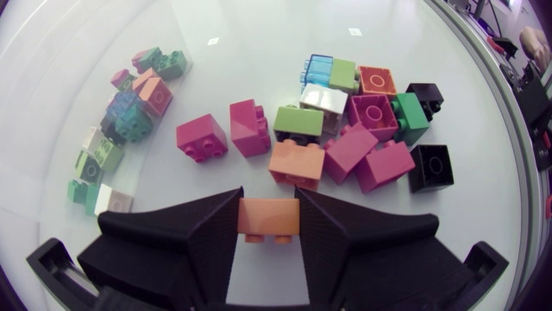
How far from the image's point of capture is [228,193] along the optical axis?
87 millimetres

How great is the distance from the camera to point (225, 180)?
151 millimetres

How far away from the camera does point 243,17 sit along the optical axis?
26.7 centimetres

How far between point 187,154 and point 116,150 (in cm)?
7.4

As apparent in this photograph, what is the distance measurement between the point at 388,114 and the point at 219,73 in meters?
0.178

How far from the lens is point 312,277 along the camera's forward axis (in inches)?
2.53

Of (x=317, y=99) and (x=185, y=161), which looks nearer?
(x=317, y=99)

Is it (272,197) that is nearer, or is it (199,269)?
(199,269)

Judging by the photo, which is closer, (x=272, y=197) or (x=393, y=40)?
(x=272, y=197)

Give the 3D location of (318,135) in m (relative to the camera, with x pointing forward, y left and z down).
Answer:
(0.120, -0.032, -0.004)

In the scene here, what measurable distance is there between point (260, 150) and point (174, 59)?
159mm

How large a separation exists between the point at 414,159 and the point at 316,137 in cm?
7.8

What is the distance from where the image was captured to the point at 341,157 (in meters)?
0.110

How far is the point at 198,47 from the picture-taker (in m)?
0.249

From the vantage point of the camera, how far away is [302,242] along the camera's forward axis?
8.4cm

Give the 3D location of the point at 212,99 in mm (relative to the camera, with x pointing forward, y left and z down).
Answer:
(193, 57, -42)

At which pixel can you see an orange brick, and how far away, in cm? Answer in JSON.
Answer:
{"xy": [269, 222], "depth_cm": 9.1}

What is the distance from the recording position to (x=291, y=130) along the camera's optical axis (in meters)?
0.124
